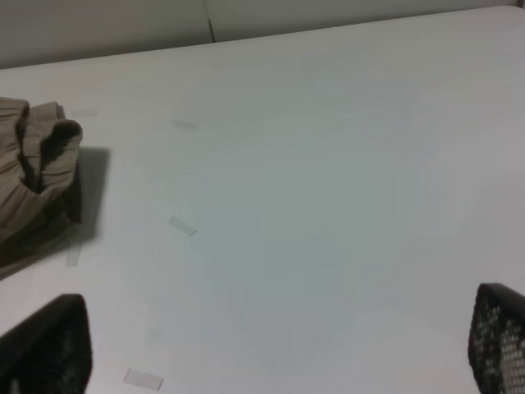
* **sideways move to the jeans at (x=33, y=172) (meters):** left by 0.202
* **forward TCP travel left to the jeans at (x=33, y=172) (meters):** 0.338
